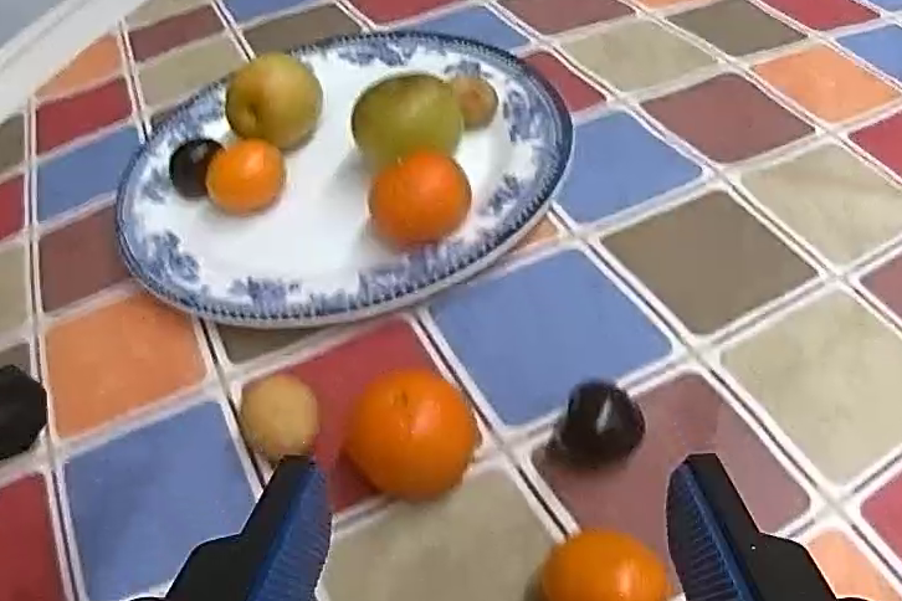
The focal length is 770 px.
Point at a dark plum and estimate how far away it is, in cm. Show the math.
Location: (596, 424)
Edge pixels: (584, 467), (618, 388)
Size in pixels = sqrt((618 - 584)^2 + (467 - 388)^2) = 86 px
Physical size ≈ 2.6 cm
Distance = focal length * physical size / size in pixels = 770 * 2.6 / 86 = 23.3 cm
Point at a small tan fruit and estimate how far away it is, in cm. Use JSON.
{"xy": [280, 414], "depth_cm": 23.4}
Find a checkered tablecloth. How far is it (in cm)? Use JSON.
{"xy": [836, 355], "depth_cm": 26.0}
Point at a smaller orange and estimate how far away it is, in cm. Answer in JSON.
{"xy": [603, 585], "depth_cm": 18.4}
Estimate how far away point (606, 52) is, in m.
0.420
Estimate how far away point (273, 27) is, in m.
0.479
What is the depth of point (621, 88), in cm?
39.2
